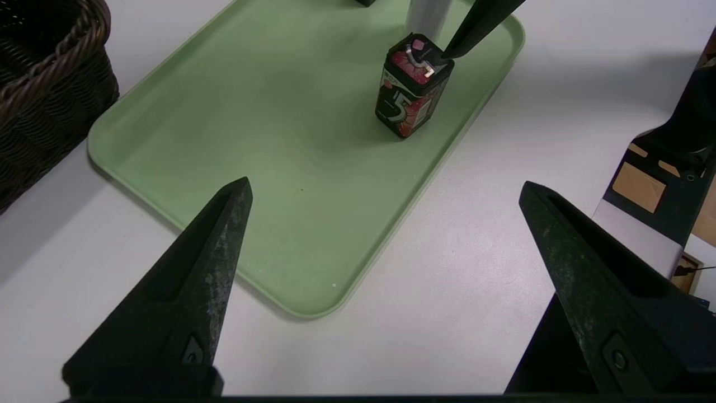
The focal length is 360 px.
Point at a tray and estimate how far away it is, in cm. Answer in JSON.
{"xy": [252, 107], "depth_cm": 34.2}
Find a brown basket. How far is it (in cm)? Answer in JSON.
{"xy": [58, 81], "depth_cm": 23.7}
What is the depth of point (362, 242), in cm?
30.7
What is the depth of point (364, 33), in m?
0.378
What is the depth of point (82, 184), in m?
0.311
